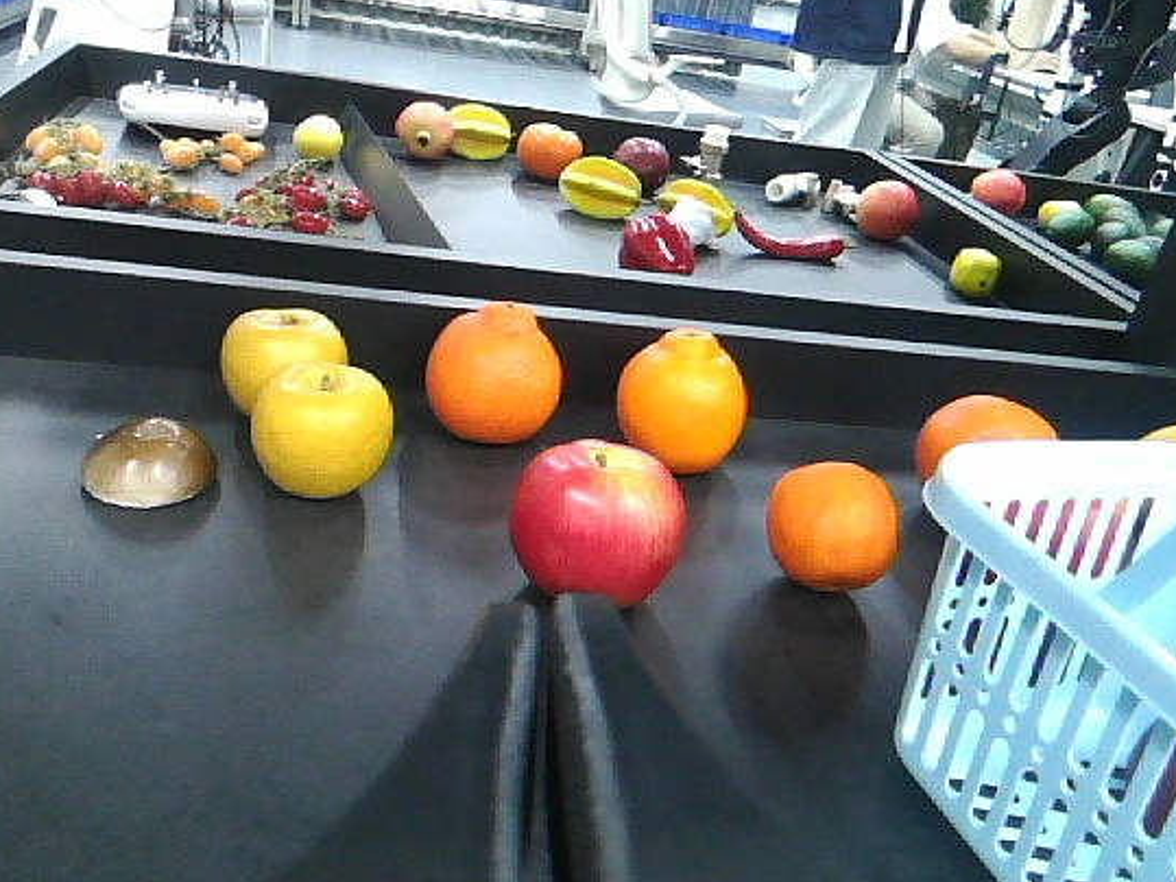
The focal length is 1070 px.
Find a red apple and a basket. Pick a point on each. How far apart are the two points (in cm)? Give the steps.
Red apple: pixel (889, 208), depth: about 144.0 cm
Basket: pixel (1074, 732), depth: about 40.3 cm
Gap across the image: about 46.9 cm
Depth gap = 144.0 - 40.3 = 103.7 cm
Distance = sqrt(gap across the image^2 + depth gap^2) = sqrt(46.9^2 + 103.7^2) = 113.8 cm
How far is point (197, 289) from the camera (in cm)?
75.6
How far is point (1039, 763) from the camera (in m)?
0.42
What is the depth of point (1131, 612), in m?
0.53
